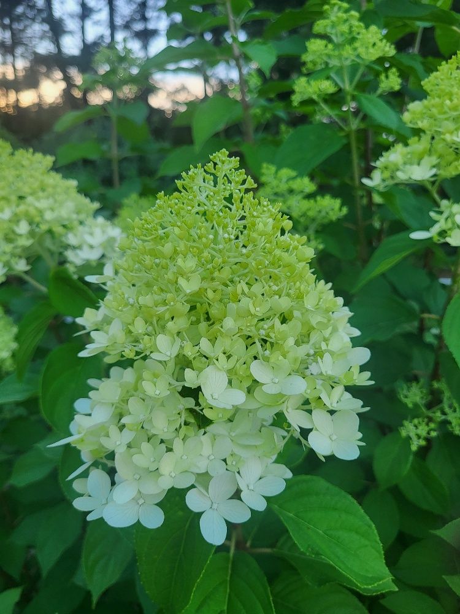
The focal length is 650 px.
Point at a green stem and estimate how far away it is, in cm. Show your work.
Location: (355, 169)
Edge pixels: (344, 66), (364, 261)
Span in the image = √((364 − 344)² + (261 − 66)²) = 196 px
Real span ≈ 16.2 cm
Depth = focal length × real span ÷ span in the image = 650 × 16.2 ÷ 196 = 53.7 cm
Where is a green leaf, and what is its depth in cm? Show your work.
Location: (333, 530)
Edge pixels: (287, 485), (392, 586)
Span in the image = √((392 − 287)² + (586 − 485)²) = 146 px
Real span ≈ 7.0 cm
Depth = focal length × real span ÷ span in the image = 650 × 7.0 ÷ 146 = 31.2 cm
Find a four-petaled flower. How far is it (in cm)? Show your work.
Location: (218, 507)
Edge pixels: (215, 544), (220, 473)
Span in the image = √((220 − 215)² + (544 − 473)²) = 71 px
Real span ≈ 3.2 cm
Depth = focal length × real span ÷ span in the image = 650 × 3.2 ÷ 71 = 29.3 cm
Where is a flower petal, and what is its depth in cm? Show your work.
Location: (213, 527)
Edge pixels: (207, 509), (219, 545)
Span in the image = √((219 − 207)² + (545 − 509)²) = 38 px
Real span ≈ 1.7 cm
Depth = focal length × real span ÷ span in the image = 650 × 1.7 ÷ 38 = 29.1 cm
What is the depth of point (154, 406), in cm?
30.8
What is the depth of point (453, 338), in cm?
36.1
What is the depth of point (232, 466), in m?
0.30
